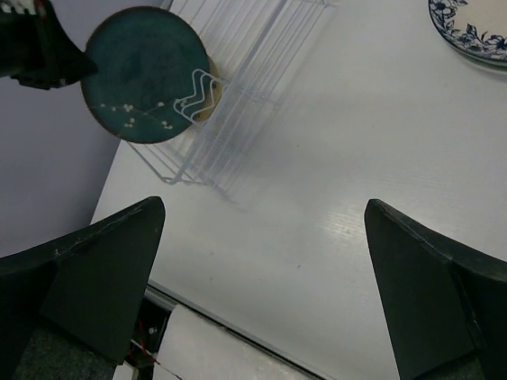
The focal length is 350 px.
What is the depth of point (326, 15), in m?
0.583
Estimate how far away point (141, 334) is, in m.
0.588
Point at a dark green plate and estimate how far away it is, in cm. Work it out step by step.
Pixel: (147, 53)
Endpoints: (133, 141), (156, 8)
Span in pixels = √((156 - 133)² + (141 - 8)²) = 135 px
Real span ≈ 20.4 cm
Distance from the camera = focal length · real span / span in pixels = 350 · 20.4 / 135 = 52.9 cm
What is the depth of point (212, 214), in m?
0.594
